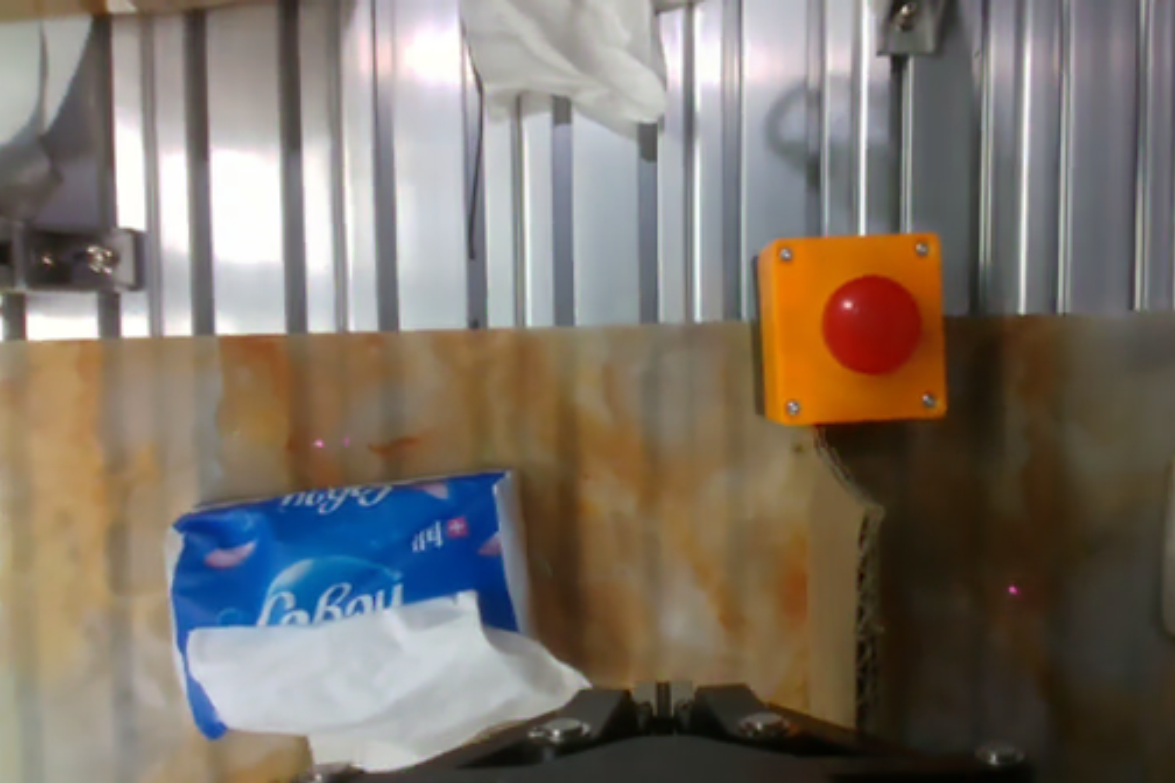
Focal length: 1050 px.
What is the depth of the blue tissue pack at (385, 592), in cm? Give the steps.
Actual span ≈ 14.1 cm
Endpoints: (175, 628), (522, 569)
Span in the image = √((522 - 175)² + (628 - 569)²) = 352 px
Distance from the camera = focal length · actual span / span in the image = 1050 · 14.1 / 352 = 42.1 cm
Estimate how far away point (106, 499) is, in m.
0.473
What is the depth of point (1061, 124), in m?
0.512
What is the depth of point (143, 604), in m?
0.477
